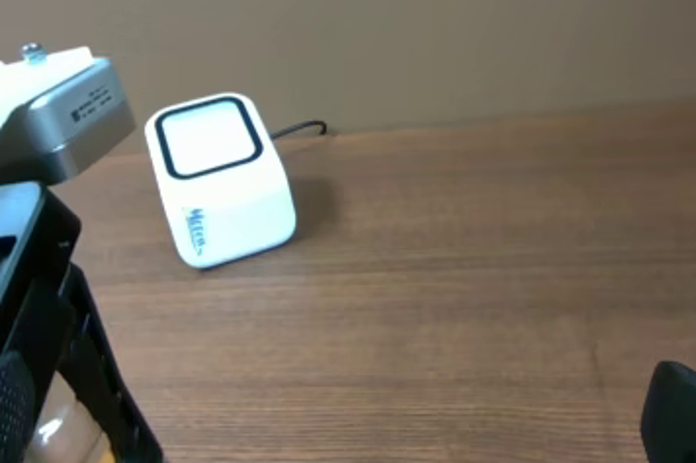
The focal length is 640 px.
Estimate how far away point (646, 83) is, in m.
0.58
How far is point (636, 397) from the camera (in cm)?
30.3
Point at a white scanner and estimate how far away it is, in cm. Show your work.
Position in the image: (219, 180)
Endpoints: (161, 196), (281, 158)
Apparent size = sqrt((281 - 161)^2 + (196 - 158)^2) = 126 px
Real size: about 9.0 cm
Distance = focal length * real size / apparent size = 640 * 9.0 / 126 = 45.7 cm
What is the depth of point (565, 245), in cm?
41.7
